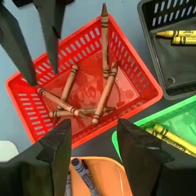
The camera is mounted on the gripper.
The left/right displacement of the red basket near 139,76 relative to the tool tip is 5.9 cm to the right.
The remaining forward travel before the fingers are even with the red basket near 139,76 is 9.9 cm.
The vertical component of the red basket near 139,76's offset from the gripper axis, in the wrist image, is 0.7 cm up.
